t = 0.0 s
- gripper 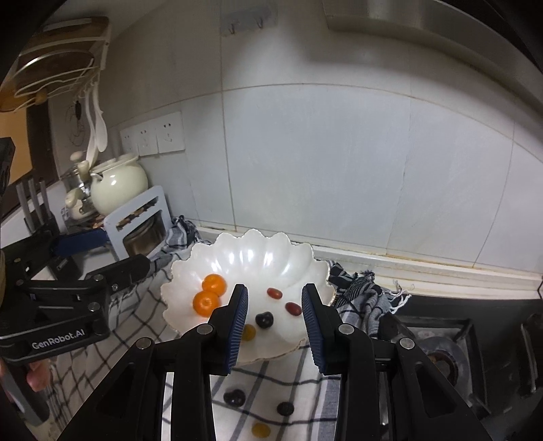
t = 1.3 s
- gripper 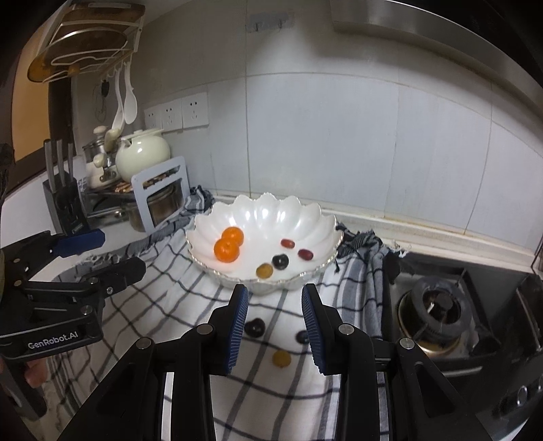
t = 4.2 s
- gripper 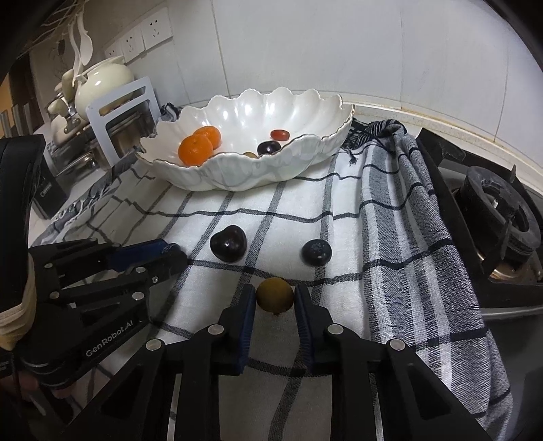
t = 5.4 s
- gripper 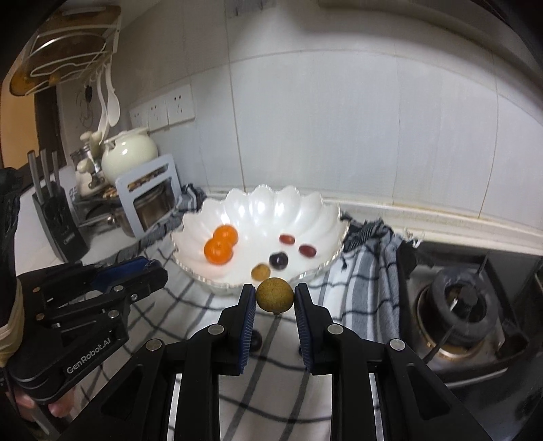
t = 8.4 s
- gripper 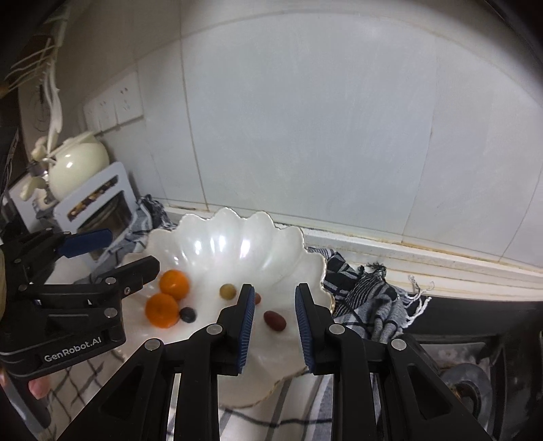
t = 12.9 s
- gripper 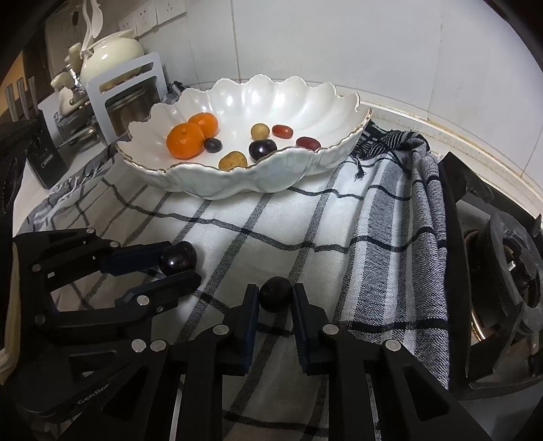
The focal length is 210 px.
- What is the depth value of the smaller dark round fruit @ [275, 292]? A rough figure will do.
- 12cm.
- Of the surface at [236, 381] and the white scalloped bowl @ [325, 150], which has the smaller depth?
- The surface at [236, 381].
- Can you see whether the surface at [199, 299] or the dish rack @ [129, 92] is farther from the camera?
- The dish rack @ [129, 92].
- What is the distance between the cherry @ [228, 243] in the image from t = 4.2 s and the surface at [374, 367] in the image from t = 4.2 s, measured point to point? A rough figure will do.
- 12cm.
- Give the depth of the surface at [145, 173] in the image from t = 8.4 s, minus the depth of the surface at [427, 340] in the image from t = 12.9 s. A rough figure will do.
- 29cm.
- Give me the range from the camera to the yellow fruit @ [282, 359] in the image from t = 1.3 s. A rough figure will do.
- 22cm.
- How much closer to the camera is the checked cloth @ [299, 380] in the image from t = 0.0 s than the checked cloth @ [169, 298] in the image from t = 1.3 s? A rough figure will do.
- 7cm.
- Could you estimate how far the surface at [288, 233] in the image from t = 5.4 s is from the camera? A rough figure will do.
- 40cm.
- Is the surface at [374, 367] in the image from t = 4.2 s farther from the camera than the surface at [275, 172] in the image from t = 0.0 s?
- No.
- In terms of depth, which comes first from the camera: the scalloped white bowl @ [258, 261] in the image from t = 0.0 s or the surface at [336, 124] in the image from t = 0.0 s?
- The surface at [336, 124] in the image from t = 0.0 s.
